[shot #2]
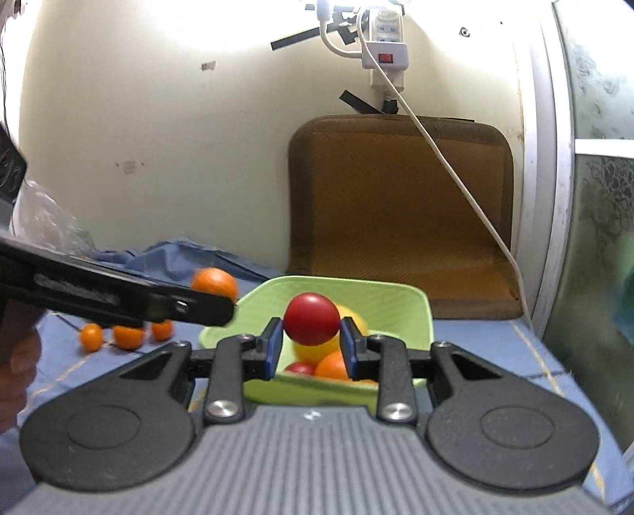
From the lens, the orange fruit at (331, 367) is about 19 centimeters away.
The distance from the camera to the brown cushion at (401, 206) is 45 centimeters.
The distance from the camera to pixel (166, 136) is 49 centimeters.
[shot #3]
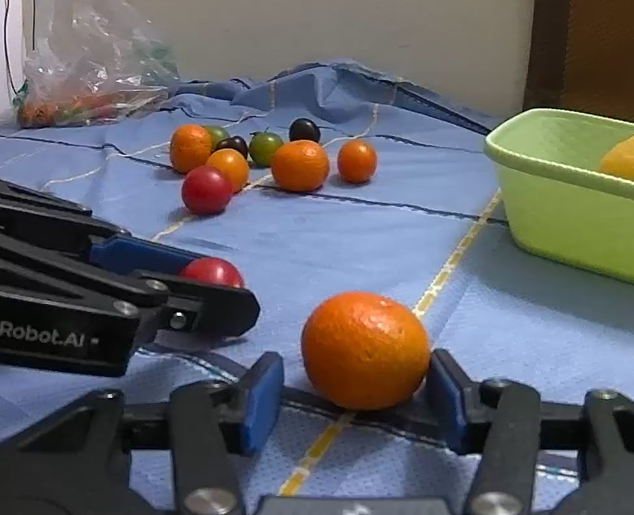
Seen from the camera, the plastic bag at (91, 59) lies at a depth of 56 centimeters.
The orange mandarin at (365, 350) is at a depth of 14 centimeters.
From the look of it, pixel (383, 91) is 54 centimeters from the camera.
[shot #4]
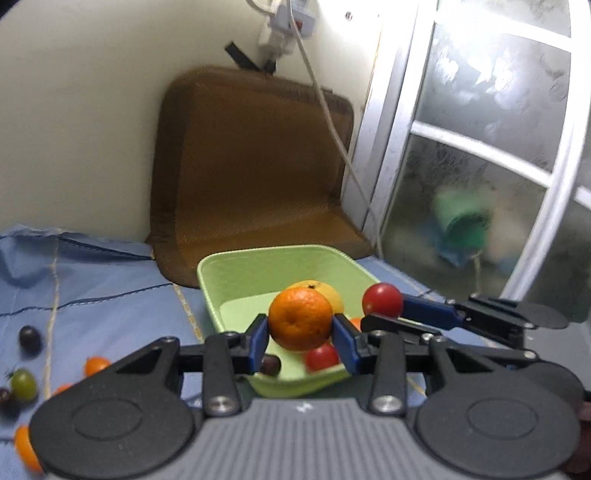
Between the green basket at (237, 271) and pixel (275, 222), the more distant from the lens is pixel (275, 222).
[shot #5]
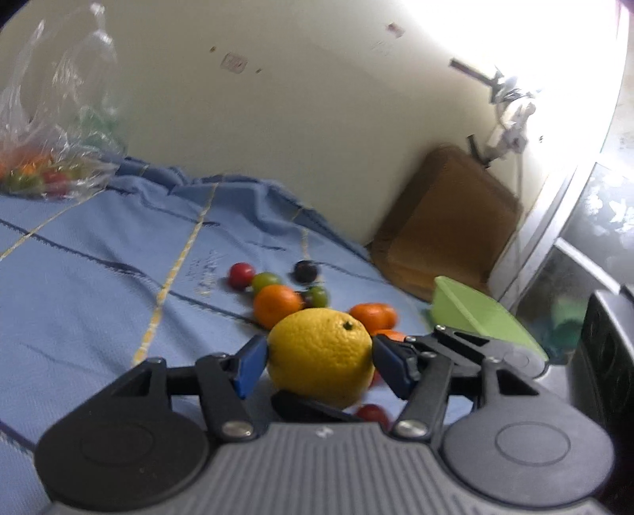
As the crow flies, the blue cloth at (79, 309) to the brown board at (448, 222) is 61 centimeters.
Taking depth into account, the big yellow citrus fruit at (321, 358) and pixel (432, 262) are 54 centimeters apart.
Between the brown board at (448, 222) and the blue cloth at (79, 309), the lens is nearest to the blue cloth.
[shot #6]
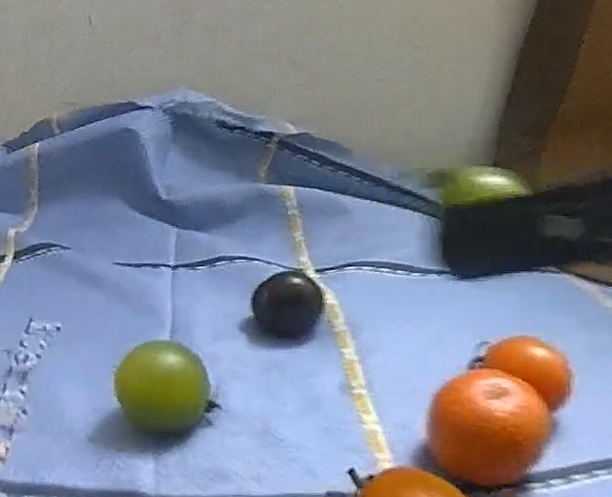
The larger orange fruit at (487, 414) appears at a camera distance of 20 centimeters.
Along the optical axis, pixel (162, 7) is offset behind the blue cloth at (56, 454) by 20 centimeters.
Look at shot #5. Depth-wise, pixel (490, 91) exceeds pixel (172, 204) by 9 centimeters.
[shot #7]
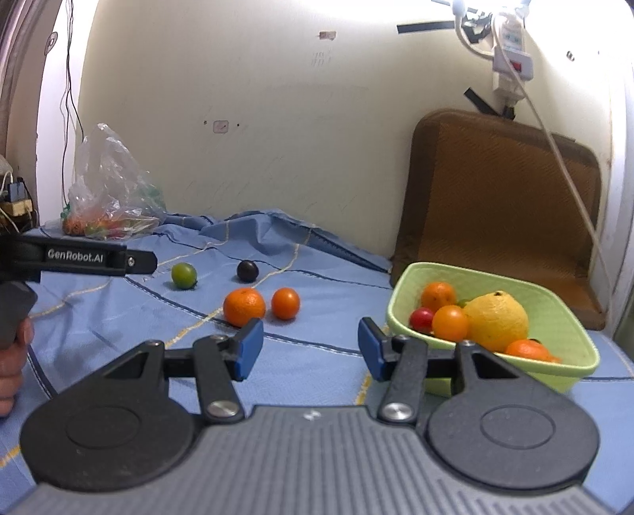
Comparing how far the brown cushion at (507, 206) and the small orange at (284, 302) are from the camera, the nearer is the small orange.
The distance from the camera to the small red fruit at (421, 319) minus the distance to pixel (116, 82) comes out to -30 centimeters.
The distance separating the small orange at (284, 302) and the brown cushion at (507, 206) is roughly 38 centimeters.
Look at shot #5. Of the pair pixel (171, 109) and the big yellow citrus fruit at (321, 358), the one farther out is pixel (171, 109).
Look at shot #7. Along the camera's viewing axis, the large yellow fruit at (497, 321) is 19 centimeters out.
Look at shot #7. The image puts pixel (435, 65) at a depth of 38 centimeters.
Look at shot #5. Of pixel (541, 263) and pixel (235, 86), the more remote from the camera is pixel (541, 263).
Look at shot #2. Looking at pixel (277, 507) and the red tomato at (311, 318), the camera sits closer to pixel (277, 507).
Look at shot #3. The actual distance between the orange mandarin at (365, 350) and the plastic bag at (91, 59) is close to 61 centimeters.
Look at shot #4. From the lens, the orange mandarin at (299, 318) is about 13 centimeters away.
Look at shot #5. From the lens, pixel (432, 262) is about 61 centimeters away.
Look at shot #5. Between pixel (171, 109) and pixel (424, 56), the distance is 42 centimeters.
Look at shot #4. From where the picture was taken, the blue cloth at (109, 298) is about 27 centimeters away.
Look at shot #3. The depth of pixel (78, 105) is 58 centimeters.
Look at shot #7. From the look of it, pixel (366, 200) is 48 centimeters from the camera.
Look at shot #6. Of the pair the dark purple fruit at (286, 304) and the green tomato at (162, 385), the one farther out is the dark purple fruit.
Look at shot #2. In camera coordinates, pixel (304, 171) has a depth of 45 centimeters.
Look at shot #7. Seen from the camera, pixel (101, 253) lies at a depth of 15 centimeters.
